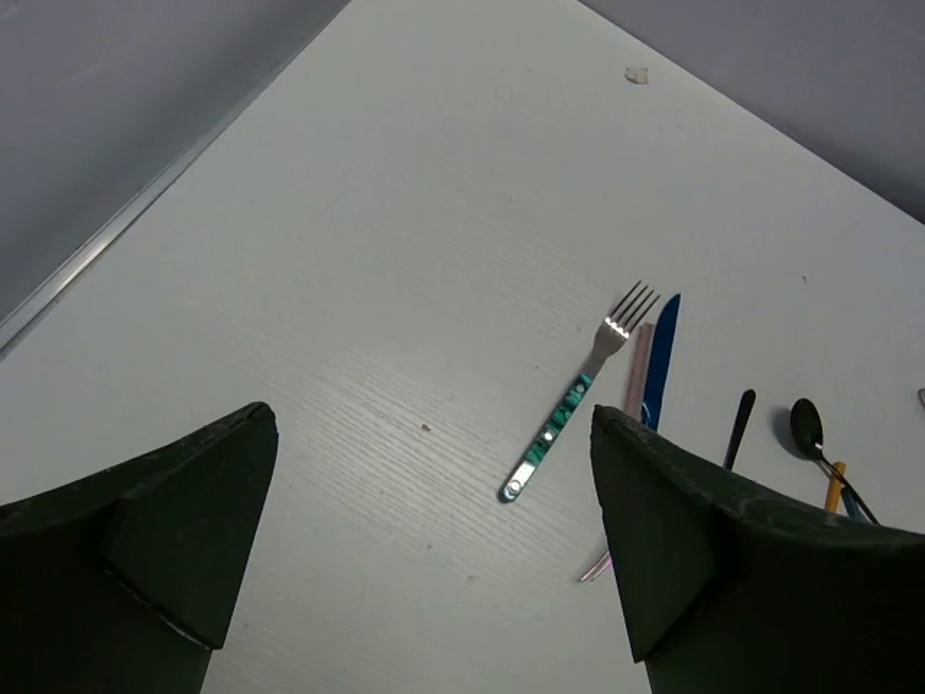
Query: Is the gripper currently to the right of the small black spoon located at (804, 415), so that it must move left? True or false?
Result: False
Query: need to line the fingers up with the blue-handled knife located at (659, 360), which way, left or right?
Result: Hmm, right.
Query: teleop check: sideways distance from claw to the fork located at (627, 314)?
Result: Estimate: 15.2 cm right.
Query: Guess how far the blue-handled knife located at (659, 360) is from the lens.
Result: Close to 46.9 cm.
